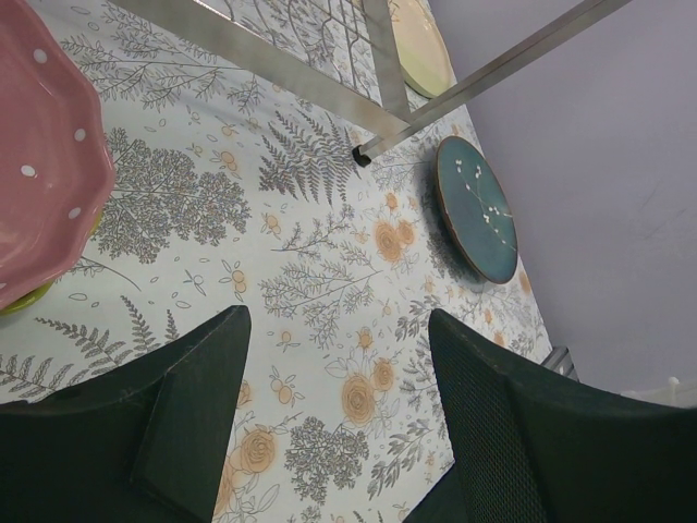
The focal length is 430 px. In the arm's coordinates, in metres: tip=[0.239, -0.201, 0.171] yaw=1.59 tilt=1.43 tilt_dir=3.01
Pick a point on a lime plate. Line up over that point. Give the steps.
Lime plate: at (24, 299)
Where the gripper would land: (147, 382)
Gap right in the picture ≈ -0.073 m
Gap up in the picture ≈ 0.021 m
Picture right, in the arm's axes = (cos(yaw), sin(yaw)) = (cos(1.59), sin(1.59)) = (-0.019, 1.000)
Picture up, in the arm's axes = (-sin(yaw), cos(yaw)) = (-1.000, -0.019)
Move = gap right × picture right + gap up × picture up = -0.073 × (-0.019, 1.000) + 0.021 × (-1.000, -0.019) = (-0.020, -0.073) m
New position = tip + move = (0.239, -0.201) + (-0.020, -0.073) = (0.219, -0.274) m
Distance to move = √((-0.020)² + (-0.073)²) = 0.076 m
Already lined up (within 0.02 m)? 0.076 ≥ 0.02, so no
